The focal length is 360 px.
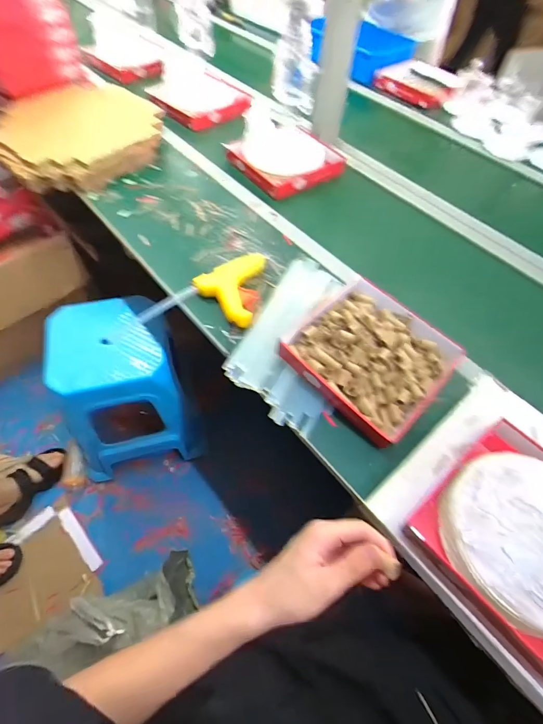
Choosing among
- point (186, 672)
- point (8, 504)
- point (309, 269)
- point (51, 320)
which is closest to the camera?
point (186, 672)

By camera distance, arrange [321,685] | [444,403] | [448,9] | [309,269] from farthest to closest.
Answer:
[448,9] → [309,269] → [444,403] → [321,685]

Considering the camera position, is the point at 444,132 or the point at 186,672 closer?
the point at 186,672

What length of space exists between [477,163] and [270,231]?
69.1 cm

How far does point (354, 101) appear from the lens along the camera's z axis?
156.0 centimetres

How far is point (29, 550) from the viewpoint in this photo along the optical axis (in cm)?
111.7

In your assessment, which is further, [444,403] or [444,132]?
[444,132]

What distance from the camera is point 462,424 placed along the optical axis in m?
0.590

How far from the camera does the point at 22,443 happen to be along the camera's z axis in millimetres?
1329

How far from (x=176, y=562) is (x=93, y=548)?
1.511ft

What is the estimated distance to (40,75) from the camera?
1.021 metres

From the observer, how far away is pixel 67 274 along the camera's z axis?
1235 millimetres

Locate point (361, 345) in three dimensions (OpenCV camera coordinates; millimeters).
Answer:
(151, -27, 603)

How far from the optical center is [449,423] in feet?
2.047

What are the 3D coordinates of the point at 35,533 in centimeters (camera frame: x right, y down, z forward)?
(-75.2, 54.8, 114.7)

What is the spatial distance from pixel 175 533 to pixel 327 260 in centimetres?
99.2

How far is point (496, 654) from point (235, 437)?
100.9 cm

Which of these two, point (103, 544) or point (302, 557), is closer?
point (302, 557)

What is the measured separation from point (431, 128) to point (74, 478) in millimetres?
1674

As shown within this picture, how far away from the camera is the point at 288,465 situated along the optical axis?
1.209 metres

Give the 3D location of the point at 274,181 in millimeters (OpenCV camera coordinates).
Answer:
(8, -442, 882)

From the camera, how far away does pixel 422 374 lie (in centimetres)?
60.8

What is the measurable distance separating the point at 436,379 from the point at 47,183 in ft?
3.257
